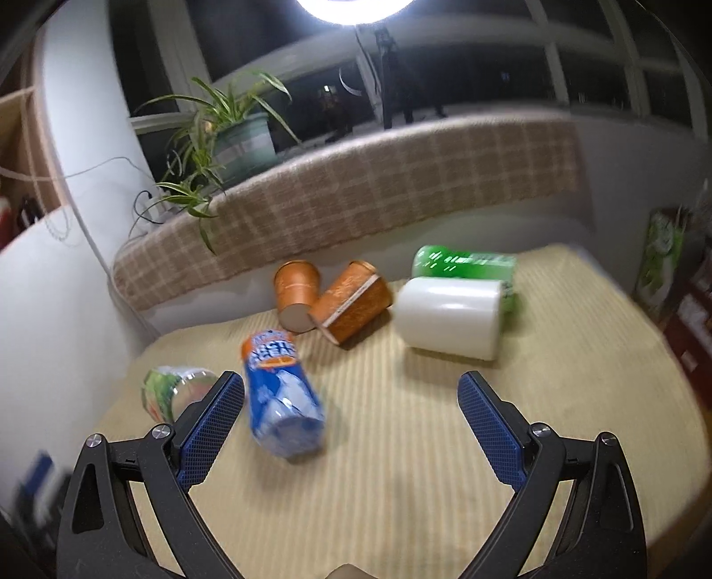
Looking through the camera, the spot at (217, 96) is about 38.9 cm away.
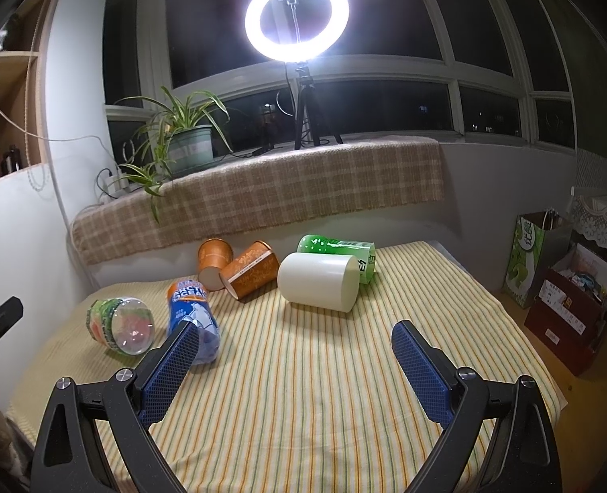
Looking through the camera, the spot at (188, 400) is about 21.2 cm away.
